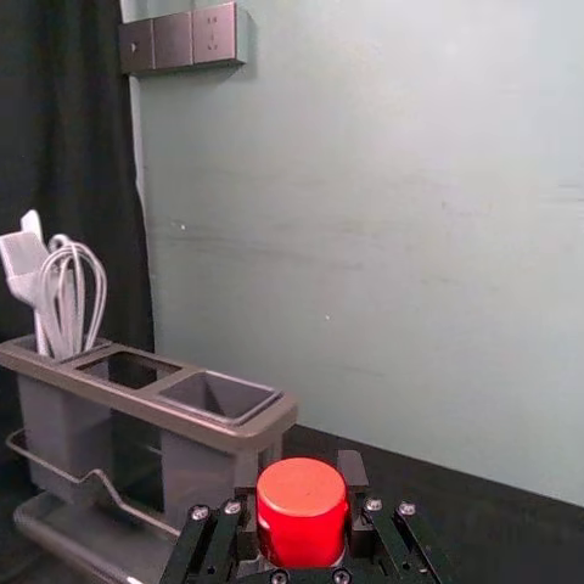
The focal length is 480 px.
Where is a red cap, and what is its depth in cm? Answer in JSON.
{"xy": [299, 492], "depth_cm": 14.0}
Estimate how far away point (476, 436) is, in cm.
76.4
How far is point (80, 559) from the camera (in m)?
0.351
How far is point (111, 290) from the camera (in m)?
0.986
